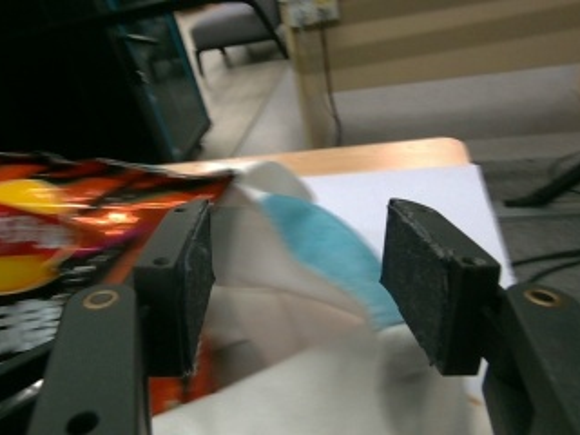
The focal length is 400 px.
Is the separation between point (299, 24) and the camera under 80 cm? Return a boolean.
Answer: False
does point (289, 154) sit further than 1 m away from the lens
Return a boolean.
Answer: False
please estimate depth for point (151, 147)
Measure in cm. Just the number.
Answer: 153.2
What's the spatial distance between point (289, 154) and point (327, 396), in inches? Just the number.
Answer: 15.3
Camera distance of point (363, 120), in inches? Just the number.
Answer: 81.2
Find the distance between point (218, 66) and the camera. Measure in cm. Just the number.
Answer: 348.3
